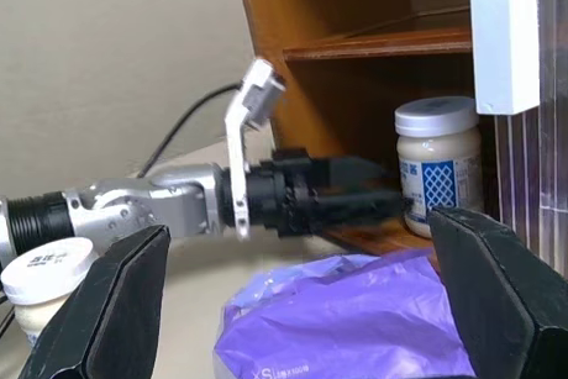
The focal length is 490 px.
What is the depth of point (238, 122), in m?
0.323
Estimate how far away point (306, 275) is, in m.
0.242
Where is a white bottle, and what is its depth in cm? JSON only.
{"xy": [438, 142], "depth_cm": 30.2}
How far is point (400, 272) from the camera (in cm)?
20.4
